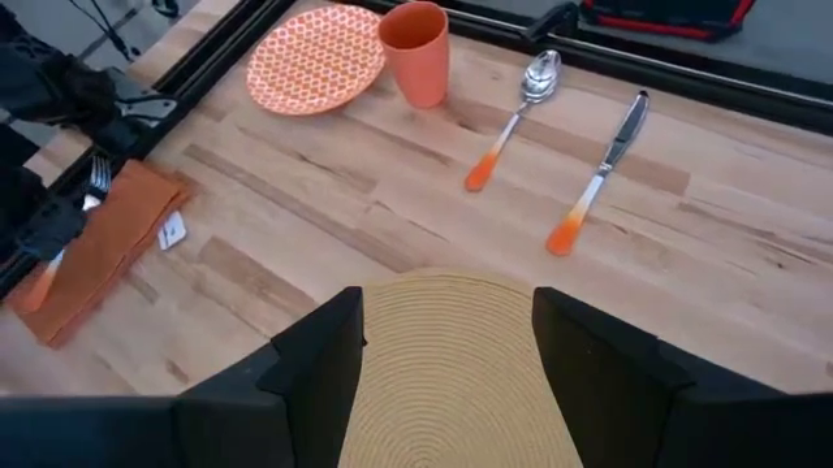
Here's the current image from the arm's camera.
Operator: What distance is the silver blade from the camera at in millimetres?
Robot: Around 467 millimeters
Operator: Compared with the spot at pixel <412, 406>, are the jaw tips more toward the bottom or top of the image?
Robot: Top
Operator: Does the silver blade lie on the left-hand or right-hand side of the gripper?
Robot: Right
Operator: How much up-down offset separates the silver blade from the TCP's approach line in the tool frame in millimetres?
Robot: 2 millimeters up
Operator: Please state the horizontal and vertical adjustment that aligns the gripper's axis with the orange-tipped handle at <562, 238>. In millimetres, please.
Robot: 138 millimeters right / 97 millimeters down
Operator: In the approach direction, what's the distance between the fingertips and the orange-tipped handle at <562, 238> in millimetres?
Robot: Around 304 millimeters
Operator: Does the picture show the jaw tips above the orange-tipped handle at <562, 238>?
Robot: No
